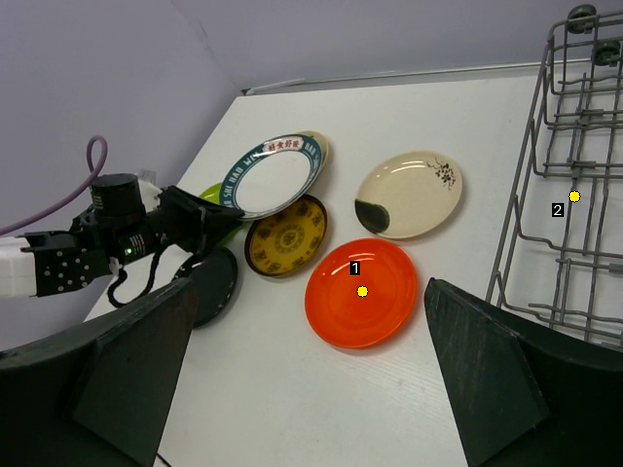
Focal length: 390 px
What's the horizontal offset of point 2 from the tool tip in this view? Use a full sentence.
Measured left/right from the fingertips, point 2 sits 30.1 cm to the right.
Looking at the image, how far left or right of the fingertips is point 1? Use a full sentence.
The horizontal offset in the image from the tool tip to point 1 is 6.8 cm to the right.
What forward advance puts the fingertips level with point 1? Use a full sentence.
To be level with point 1, the gripper must still advance 18.5 cm.
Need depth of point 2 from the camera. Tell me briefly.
The range from the camera to point 2 is 43.1 cm.
